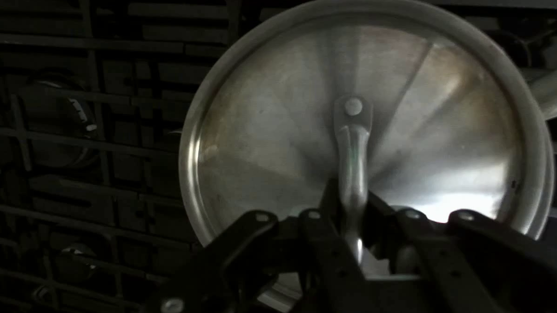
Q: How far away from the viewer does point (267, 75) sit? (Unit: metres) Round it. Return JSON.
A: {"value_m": 0.19}
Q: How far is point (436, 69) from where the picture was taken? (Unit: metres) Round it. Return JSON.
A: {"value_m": 0.17}
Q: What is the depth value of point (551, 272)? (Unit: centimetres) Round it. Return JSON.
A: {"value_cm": 9}
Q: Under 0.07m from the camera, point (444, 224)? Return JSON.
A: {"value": false}
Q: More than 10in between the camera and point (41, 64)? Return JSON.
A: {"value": true}
